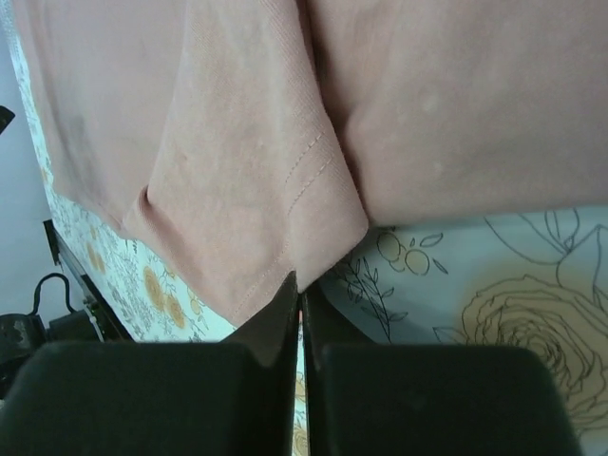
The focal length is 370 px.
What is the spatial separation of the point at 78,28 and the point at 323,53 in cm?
26.5

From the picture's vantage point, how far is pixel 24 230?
673mm

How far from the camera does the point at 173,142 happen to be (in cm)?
18.7

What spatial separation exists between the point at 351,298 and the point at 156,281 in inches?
8.53

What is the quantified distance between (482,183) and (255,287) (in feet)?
0.37

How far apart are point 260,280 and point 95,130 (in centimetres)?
23.8

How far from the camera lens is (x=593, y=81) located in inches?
2.63

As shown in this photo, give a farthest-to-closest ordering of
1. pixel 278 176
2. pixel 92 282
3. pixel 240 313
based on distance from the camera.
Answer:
pixel 92 282 → pixel 240 313 → pixel 278 176

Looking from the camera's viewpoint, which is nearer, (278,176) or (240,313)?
(278,176)

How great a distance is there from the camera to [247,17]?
0.399 feet

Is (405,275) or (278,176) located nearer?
(405,275)

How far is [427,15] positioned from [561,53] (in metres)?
0.03

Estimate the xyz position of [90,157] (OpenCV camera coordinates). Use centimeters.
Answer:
(-19.9, -7.0, 34.4)

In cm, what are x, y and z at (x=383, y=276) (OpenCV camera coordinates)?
(2.6, 1.5, 12.3)

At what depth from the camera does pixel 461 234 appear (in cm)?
9.9

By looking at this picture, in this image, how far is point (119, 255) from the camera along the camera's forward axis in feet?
1.21

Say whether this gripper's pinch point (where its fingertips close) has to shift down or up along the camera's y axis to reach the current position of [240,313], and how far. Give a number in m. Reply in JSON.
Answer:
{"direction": "down", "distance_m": 0.021}

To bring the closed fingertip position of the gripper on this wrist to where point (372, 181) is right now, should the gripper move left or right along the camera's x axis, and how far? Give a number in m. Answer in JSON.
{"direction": "right", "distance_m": 0.021}

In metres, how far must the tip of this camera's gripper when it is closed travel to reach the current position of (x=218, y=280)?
0.06

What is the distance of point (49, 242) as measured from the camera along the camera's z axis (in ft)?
2.33

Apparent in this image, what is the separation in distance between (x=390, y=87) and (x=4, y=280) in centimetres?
83.1

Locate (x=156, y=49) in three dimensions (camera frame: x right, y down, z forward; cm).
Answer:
(-7.9, -9.7, 19.6)

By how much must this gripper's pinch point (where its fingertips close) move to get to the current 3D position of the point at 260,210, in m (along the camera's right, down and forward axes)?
(-0.016, -0.028, 0.004)

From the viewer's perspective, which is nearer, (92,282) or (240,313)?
(240,313)

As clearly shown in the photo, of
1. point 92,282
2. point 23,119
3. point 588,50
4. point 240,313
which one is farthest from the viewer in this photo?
point 23,119

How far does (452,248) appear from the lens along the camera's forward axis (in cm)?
10.2

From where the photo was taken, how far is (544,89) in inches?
2.85
